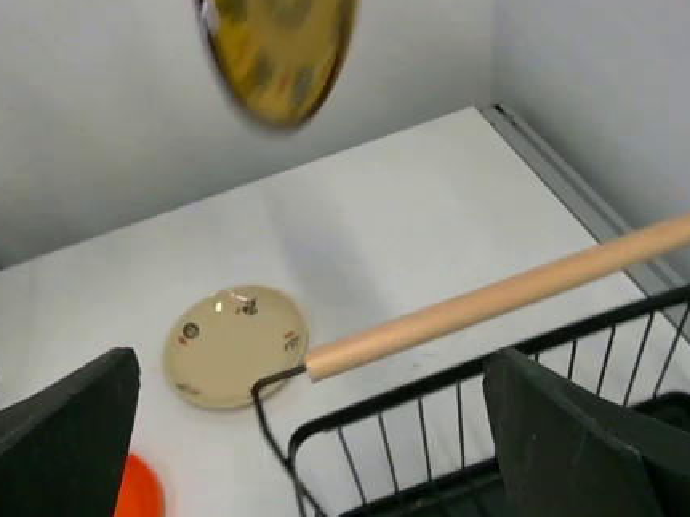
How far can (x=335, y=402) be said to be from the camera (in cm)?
58.6

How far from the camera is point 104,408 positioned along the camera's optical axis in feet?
0.401

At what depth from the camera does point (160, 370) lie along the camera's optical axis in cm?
64.6

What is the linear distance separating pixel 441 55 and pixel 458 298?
64.0 cm

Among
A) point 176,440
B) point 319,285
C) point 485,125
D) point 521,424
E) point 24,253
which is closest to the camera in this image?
point 521,424

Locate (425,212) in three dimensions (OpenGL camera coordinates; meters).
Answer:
(0.093, 0.054, -0.739)

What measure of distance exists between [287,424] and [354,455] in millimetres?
72

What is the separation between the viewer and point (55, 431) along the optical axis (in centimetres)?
9.9

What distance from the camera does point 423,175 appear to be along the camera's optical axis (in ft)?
2.580

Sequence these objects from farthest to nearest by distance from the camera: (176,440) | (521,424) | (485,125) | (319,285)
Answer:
(485,125) > (319,285) > (176,440) > (521,424)

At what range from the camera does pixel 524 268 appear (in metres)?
0.657

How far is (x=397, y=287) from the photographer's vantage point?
2.191 ft

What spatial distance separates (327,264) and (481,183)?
0.211 metres

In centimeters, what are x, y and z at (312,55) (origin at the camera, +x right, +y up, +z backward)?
(-1.4, 8.6, -26.9)

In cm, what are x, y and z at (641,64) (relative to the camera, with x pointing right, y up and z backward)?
(29.0, 19.0, -62.8)

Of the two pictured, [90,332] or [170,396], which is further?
[90,332]

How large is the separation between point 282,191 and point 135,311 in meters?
0.239

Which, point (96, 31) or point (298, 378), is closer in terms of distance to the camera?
point (298, 378)

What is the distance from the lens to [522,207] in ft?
2.353

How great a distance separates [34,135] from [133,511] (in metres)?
0.505

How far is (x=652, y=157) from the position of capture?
65.6cm

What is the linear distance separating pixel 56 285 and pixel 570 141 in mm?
663

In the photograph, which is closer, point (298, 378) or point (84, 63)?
point (298, 378)
